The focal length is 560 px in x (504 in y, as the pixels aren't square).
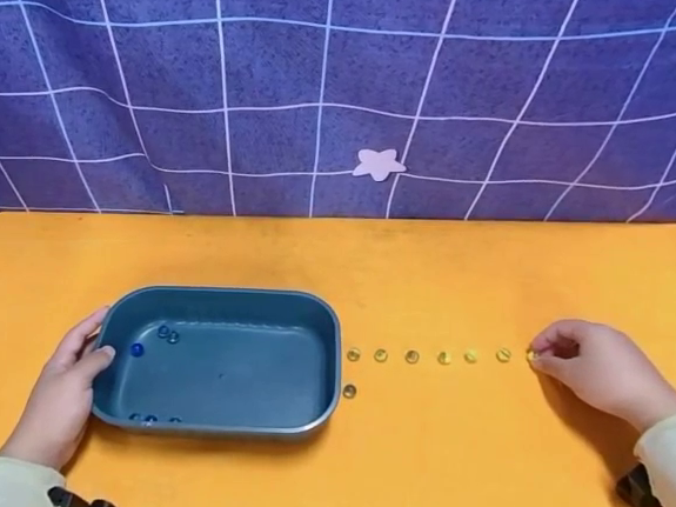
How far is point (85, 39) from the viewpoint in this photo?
49.7 cm

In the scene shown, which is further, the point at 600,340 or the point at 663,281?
the point at 663,281

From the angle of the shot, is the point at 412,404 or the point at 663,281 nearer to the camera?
the point at 412,404

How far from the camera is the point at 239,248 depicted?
72.4 cm

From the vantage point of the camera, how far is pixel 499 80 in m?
0.56

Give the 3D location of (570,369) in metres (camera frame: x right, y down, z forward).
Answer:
(0.216, 0.119, 0.577)

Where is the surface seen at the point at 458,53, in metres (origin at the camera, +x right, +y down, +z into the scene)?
(0.113, -0.209, 0.528)

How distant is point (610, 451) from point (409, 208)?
359 millimetres

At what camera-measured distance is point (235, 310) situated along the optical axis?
2.072 ft

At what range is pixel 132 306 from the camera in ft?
1.91

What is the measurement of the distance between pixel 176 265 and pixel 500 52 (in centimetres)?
45.3

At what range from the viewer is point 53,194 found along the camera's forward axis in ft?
2.37

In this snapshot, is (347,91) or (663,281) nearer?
(347,91)

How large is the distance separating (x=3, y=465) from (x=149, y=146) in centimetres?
37.6

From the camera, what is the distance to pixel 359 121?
620mm

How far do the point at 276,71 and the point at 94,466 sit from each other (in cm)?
46.1

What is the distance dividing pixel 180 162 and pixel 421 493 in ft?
1.49

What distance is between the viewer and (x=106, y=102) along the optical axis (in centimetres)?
60.5

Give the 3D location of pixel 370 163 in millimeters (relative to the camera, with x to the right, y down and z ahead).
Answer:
(39, -122, 685)

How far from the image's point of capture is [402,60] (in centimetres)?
53.4

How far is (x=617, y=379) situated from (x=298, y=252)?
367mm
